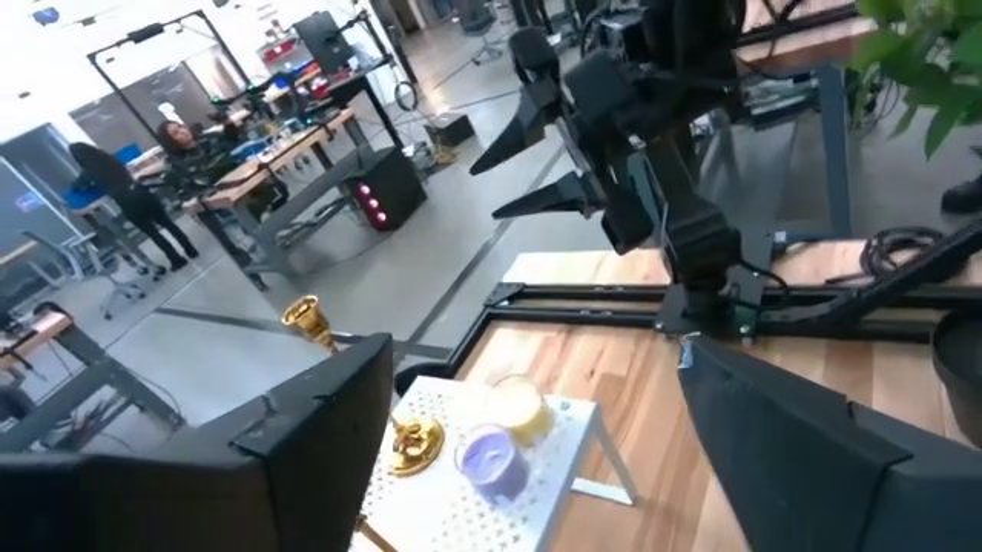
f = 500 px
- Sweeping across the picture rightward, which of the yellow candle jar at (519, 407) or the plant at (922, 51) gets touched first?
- The yellow candle jar.
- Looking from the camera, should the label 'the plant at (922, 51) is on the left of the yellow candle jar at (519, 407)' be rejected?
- Yes.
